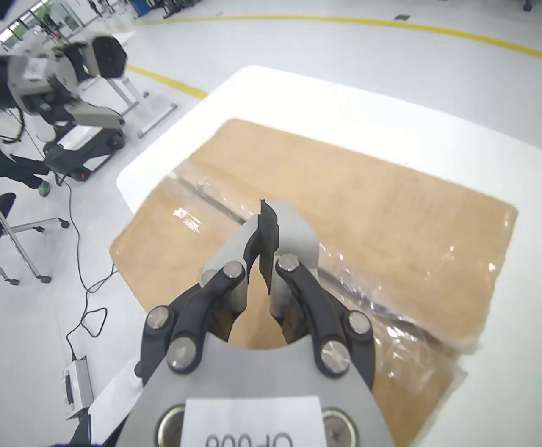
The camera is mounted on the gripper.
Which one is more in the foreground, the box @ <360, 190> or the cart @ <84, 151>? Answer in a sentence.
Comparing the box @ <360, 190> and the cart @ <84, 151>, the smaller distance from the camera belongs to the box.
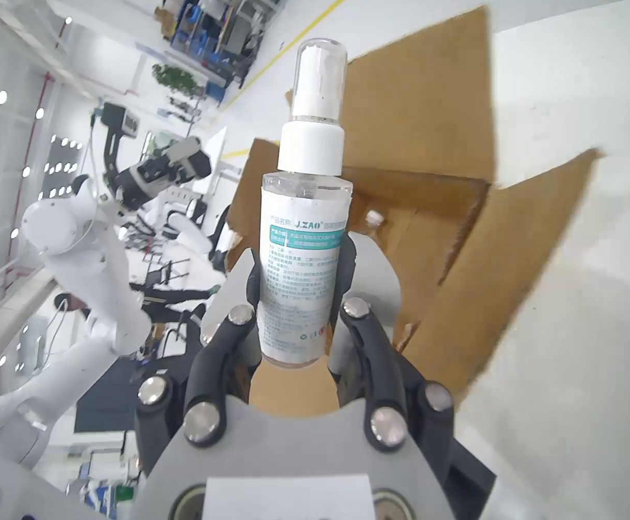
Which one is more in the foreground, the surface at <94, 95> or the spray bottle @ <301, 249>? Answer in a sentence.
Comparing the surface at <94, 95> and the spray bottle @ <301, 249>, the smaller distance from the camera belongs to the spray bottle @ <301, 249>.
